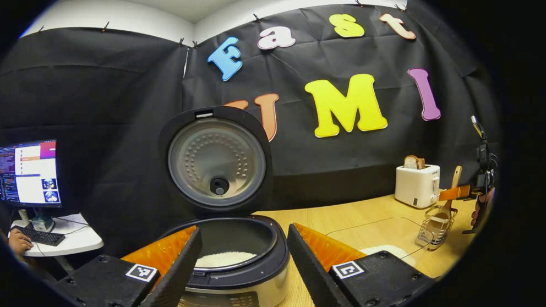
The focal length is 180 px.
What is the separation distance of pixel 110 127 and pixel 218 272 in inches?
36.43

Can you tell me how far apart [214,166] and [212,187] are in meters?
0.049

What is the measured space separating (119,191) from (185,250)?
89.9 centimetres

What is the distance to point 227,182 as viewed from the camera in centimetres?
33.5

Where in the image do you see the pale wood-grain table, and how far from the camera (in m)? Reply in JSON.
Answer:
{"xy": [346, 218], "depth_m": 0.566}

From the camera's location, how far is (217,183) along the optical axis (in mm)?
331

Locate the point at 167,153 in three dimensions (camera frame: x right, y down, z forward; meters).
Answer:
(-0.203, 0.000, 0.293)

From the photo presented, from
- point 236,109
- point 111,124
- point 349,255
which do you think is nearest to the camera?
point 349,255

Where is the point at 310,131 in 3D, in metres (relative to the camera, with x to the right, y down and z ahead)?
(0.167, -0.109, 0.763)

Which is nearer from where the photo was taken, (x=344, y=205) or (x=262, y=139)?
(x=262, y=139)

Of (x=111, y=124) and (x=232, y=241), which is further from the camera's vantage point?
(x=111, y=124)

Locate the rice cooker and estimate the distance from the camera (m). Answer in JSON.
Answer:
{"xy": [230, 274], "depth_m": 0.160}

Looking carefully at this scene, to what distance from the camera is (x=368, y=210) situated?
582 mm

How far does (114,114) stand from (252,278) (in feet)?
3.260

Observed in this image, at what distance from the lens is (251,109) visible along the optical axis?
2.881 feet

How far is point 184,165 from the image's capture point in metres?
0.316

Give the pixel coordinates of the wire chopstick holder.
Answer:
(435, 225)

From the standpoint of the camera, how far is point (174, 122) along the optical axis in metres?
0.273

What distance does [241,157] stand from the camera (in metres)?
0.322

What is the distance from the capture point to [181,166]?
0.314m
